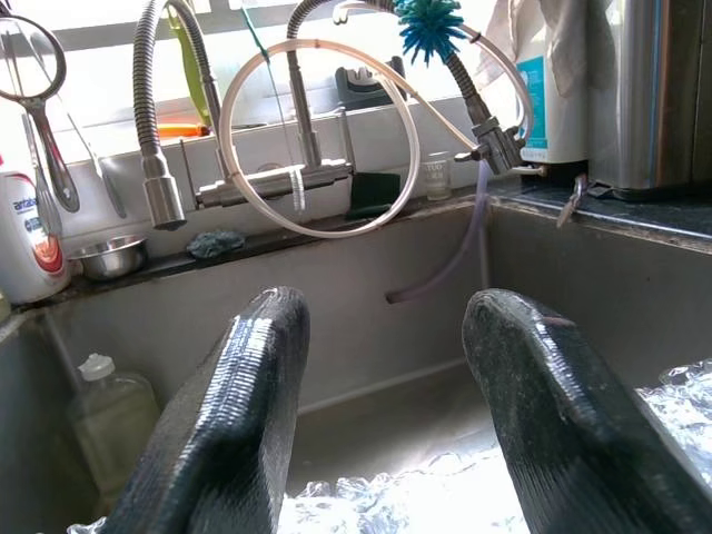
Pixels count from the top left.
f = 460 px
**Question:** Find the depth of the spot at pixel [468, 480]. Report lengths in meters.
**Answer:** 0.12 meters from the camera.

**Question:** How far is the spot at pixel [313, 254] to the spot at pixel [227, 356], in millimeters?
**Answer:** Around 477 millimeters.

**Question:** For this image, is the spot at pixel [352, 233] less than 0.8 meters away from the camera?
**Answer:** Yes.

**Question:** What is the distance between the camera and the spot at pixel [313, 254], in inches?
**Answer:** The spot at pixel [313, 254] sits about 21 inches away.

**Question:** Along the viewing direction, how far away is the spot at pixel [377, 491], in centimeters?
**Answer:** Roughly 12 centimeters.

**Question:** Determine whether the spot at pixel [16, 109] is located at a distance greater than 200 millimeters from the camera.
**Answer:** Yes.

